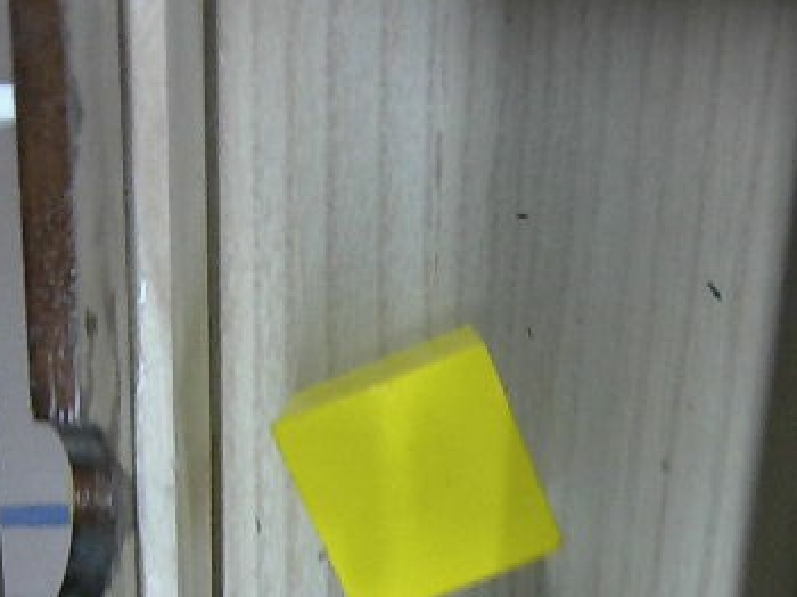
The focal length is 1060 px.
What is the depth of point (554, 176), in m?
0.26
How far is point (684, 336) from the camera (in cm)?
27.6
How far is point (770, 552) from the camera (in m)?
0.29
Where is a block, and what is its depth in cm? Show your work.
Pixel: (404, 452)
Edge pixels: (312, 518), (519, 435)
Size in pixels = sqrt((519 - 312)^2 + (518 - 435)^2) = 223 px
Real size: about 4.8 cm
Distance from the camera = focal length * real size / size in pixels = 1060 * 4.8 / 223 = 22.8 cm
